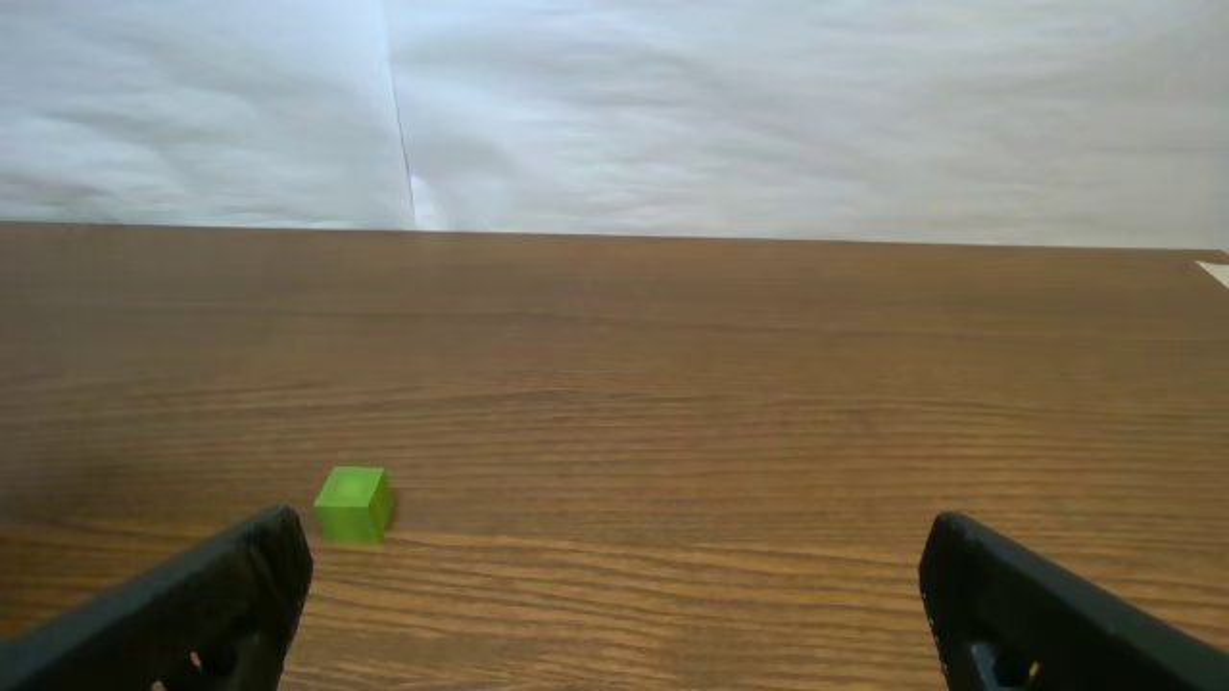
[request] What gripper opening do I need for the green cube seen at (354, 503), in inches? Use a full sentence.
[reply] The width across the green cube seen at (354, 503) works out to 1.5 in.
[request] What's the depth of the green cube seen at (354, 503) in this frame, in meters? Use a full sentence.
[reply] From the lens, the green cube seen at (354, 503) is about 0.295 m away.
